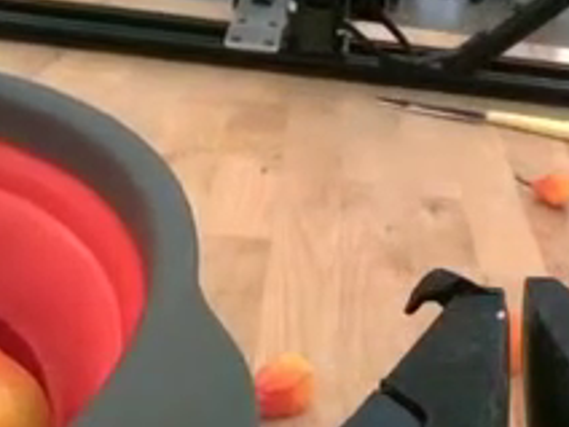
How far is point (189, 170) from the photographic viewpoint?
0.665m

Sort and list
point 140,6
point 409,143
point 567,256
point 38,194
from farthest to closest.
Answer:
point 140,6 → point 409,143 → point 567,256 → point 38,194

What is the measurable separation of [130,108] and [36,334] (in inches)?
20.72

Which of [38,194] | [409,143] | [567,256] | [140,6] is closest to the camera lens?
[38,194]

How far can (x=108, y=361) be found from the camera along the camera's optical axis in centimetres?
20.7

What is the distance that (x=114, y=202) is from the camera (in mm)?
222

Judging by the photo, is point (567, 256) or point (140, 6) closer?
point (567, 256)

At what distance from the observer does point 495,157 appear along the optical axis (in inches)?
28.51

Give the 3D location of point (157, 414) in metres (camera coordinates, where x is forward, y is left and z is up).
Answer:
(0.151, 0.020, -0.033)

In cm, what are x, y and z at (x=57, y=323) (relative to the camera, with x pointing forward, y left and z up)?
(23.1, 5.5, -2.7)

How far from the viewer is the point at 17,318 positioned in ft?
0.796

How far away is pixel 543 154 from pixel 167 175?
584 millimetres

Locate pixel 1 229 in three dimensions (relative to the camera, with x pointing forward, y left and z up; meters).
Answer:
(0.250, 0.075, -0.004)

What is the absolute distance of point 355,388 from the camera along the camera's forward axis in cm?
47.7

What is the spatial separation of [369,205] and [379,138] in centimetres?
11.1

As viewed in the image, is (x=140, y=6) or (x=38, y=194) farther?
(x=140, y=6)

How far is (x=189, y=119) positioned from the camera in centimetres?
73.5

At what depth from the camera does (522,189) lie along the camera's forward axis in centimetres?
68.0

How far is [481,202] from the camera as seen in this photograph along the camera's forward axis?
65.9 cm

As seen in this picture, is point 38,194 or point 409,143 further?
point 409,143

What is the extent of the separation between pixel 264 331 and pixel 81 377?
30.1cm

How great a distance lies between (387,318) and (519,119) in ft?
1.070

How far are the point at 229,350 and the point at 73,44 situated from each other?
72.5 centimetres
